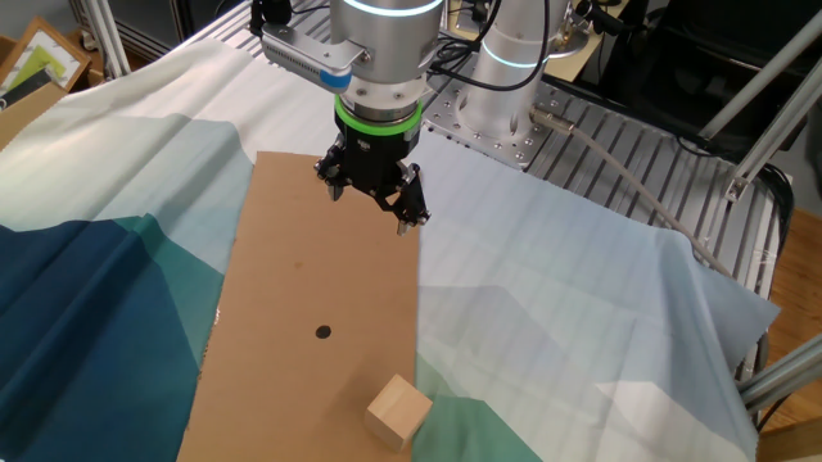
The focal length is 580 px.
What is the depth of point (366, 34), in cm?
48.4
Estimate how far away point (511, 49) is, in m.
0.998
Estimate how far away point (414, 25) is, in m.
0.484
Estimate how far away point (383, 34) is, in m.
0.481
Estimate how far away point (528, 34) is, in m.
0.968
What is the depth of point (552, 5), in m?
0.932
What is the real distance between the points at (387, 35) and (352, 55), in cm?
4.1
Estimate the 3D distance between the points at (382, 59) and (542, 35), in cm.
56.1
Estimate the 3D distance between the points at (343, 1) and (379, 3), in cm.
3.6
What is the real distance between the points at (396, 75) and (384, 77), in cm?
1.1
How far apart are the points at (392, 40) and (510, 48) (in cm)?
56.2
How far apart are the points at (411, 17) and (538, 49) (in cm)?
57.7
